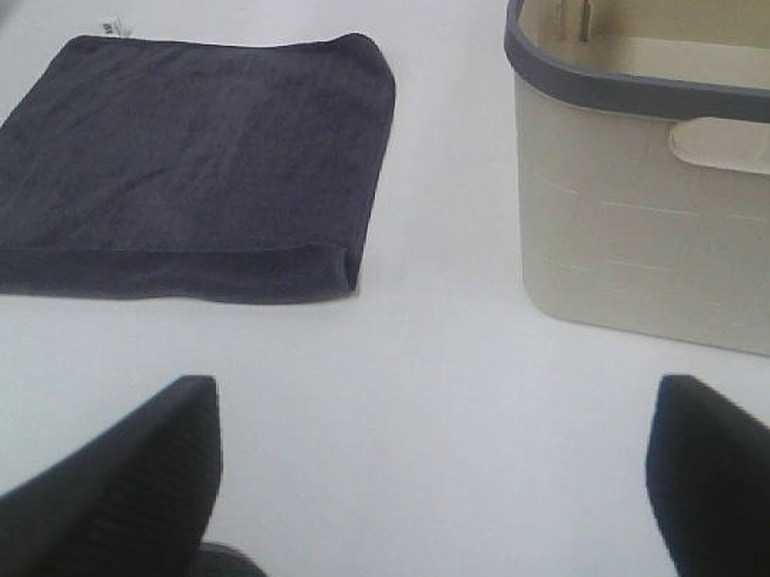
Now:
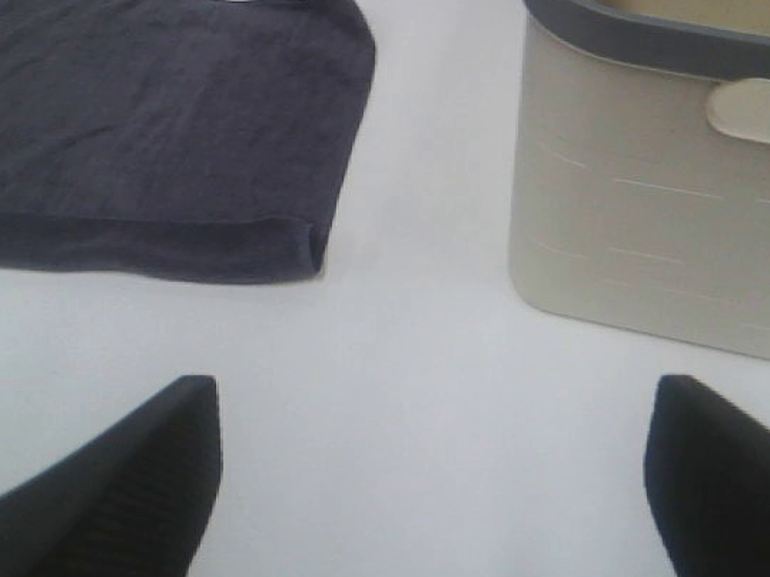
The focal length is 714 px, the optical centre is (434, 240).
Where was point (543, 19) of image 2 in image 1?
[523, 75]
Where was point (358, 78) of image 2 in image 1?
[380, 111]
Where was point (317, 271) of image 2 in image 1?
[352, 289]
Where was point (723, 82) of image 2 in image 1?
[678, 121]
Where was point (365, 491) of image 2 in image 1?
[402, 481]
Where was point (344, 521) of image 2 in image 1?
[385, 507]
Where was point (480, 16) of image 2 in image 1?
[489, 46]
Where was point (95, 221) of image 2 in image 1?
[157, 255]
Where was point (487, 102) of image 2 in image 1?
[498, 127]
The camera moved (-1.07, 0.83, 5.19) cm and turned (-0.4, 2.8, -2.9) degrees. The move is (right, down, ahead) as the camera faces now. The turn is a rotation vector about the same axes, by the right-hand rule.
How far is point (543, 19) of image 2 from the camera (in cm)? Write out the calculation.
In image 1: (523, 75)
Lens distortion: small
With the camera's turn undone = (523, 75) rotated by (0.4, -2.8, 2.9) degrees = (496, 74)
Disparity in y = 74 - 19 = 55 px
Pixels from centre = 74 - 240 = -166 px
Depth = (focal length * move down - pixels from centre * move ahead) / disparity = (714 * 0.83 - (-166) * 5.19) / 55 = (592.62 - (-861.54)) / 55 = 1454.16 / 55 = 26.4 cm
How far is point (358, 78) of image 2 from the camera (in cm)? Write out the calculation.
In image 1: (380, 111)
Lens distortion: small
With the camera's turn undone = (380, 111) rotated by (0.4, -2.8, 2.9) degrees = (351, 102)
Disparity in y = 102 - 78 = 24 px
Pixels from centre = 102 - 240 = -138 px
Depth = (focal length * move down - pixels from centre * move ahead) / disparity = (714 * 0.83 - (-138) * 5.19) / 24 = (592.62 - (-716.22)) / 24 = 1308.84 / 24 = 54.5 cm
